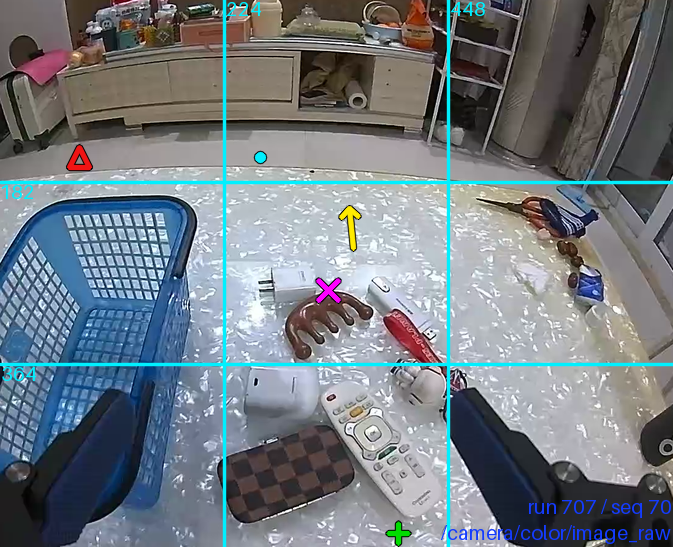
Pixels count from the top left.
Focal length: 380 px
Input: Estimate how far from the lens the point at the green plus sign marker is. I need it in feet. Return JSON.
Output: {"answer_ft": 0.9}
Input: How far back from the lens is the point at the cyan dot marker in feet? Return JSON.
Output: {"answer_ft": 4.8}
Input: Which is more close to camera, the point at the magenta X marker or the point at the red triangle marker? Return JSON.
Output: {"answer": "point at the magenta X marker"}
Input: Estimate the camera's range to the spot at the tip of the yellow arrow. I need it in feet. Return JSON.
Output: {"answer_ft": 1.8}
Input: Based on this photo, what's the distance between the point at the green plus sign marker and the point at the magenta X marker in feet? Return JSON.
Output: {"answer_ft": 0.9}
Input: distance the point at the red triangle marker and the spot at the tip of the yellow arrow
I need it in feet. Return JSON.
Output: {"answer_ft": 5.0}
